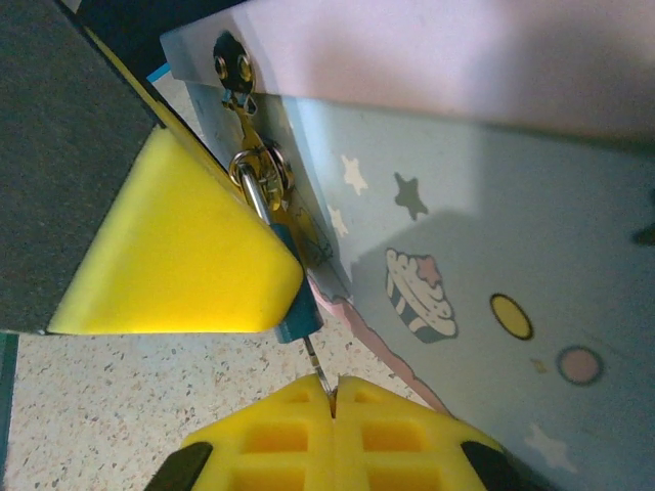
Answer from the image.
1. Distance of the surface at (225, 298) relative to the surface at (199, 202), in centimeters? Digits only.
1.8
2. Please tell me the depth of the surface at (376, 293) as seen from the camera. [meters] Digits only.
0.082
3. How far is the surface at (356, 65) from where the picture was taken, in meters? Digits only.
0.051
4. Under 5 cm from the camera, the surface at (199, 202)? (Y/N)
N
